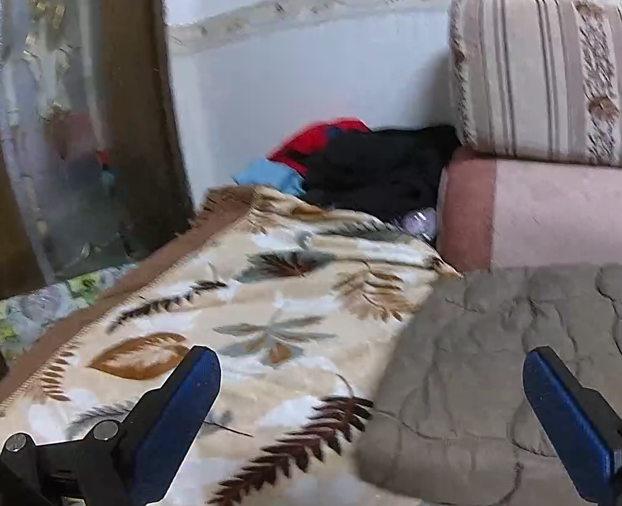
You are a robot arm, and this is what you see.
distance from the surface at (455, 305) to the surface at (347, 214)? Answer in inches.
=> roughly 13.8 in
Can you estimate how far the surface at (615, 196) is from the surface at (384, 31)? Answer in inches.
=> roughly 25.5 in
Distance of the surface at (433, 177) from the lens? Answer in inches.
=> roughly 28.0 in
